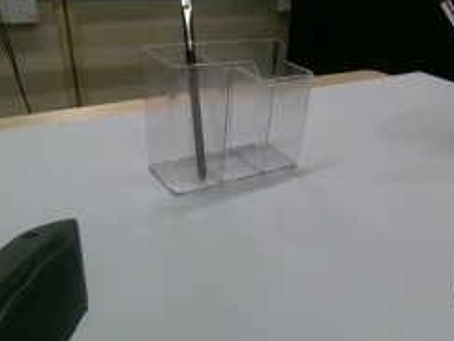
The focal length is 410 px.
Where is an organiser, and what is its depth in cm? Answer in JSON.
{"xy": [254, 87], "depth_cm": 30.4}
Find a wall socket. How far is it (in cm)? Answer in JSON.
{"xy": [15, 8], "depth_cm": 122.1}
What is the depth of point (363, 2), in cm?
141.1
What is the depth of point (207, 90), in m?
0.283
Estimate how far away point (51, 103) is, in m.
1.438
